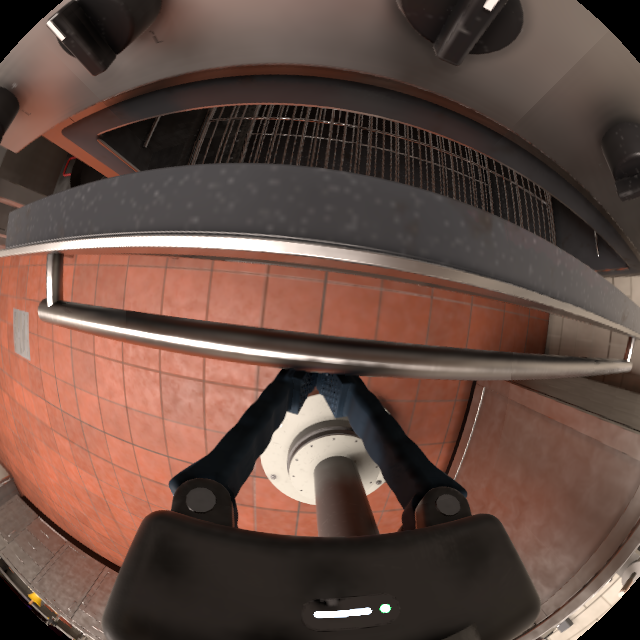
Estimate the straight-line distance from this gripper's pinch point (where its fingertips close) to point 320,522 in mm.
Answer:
553

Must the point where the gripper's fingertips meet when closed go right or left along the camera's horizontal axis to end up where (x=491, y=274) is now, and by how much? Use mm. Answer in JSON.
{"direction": "right", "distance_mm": 87}

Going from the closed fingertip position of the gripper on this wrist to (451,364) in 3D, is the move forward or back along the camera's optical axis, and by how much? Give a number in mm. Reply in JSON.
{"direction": "back", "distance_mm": 39}

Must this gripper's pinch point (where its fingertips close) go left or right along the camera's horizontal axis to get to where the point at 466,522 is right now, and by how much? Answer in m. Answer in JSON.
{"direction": "right", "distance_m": 0.041}

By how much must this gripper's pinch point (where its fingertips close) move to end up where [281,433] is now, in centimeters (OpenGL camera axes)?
(-13.4, -36.7, -62.8)

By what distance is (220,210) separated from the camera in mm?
90

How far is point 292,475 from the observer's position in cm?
71.7

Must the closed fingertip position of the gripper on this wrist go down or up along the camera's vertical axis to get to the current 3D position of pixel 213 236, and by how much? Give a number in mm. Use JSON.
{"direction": "up", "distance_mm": 66}

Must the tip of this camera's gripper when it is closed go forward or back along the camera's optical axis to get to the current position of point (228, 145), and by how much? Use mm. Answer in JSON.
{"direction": "forward", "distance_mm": 278}

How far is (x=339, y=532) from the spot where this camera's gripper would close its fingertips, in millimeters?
494

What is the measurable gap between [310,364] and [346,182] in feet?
0.30

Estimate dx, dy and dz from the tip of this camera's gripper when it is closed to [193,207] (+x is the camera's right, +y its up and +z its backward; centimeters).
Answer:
(-5.3, 8.1, 8.5)

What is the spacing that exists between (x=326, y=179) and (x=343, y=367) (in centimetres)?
9.3

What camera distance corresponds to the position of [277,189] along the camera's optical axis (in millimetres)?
90

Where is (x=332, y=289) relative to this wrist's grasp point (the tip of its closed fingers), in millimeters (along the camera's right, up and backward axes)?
(44, 136, -655)

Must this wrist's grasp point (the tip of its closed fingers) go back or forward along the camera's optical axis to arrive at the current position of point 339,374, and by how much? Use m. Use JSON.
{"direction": "back", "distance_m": 0.036}

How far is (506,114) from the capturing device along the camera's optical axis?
70mm

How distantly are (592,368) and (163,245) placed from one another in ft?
1.26

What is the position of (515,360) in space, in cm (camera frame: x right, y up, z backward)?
(14.3, -3.0, -14.0)

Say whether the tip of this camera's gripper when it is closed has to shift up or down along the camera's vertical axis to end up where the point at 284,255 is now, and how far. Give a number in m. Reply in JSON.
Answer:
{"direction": "up", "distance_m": 0.058}
